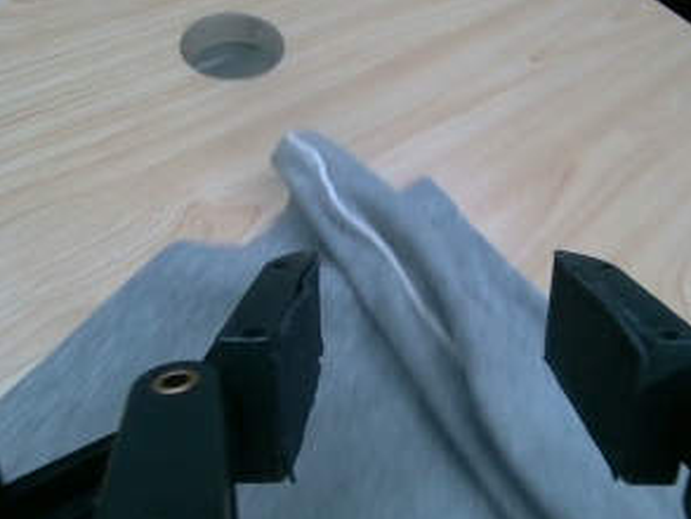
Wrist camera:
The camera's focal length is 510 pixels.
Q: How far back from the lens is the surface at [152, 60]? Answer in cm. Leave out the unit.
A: 24.4
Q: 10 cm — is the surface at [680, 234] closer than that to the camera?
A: no
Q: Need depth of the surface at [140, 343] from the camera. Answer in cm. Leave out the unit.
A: 17.4
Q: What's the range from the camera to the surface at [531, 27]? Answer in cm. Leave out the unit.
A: 28.3
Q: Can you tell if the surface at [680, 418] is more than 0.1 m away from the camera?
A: no
